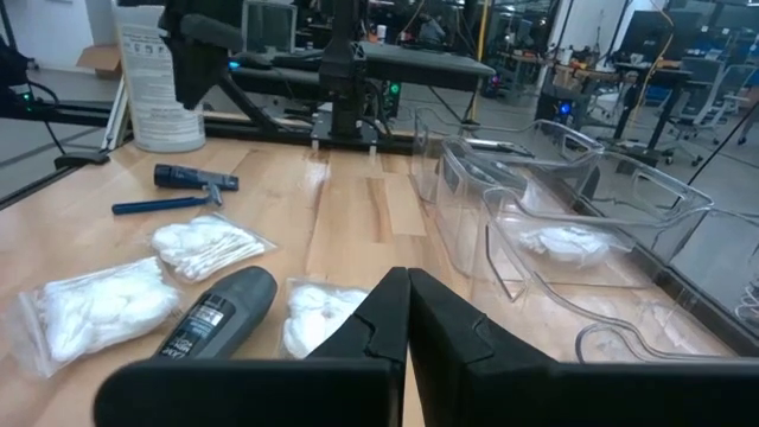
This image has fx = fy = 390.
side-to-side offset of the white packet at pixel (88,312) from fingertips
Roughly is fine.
Maybe 8 in to the left.

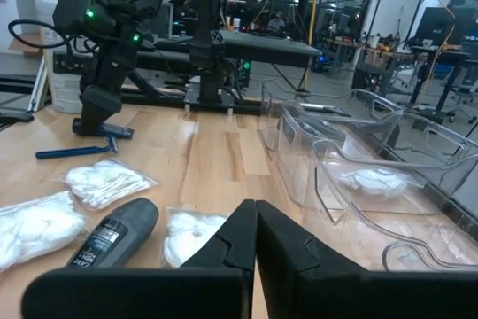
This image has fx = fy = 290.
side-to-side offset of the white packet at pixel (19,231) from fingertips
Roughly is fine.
Maybe 8 in to the left.

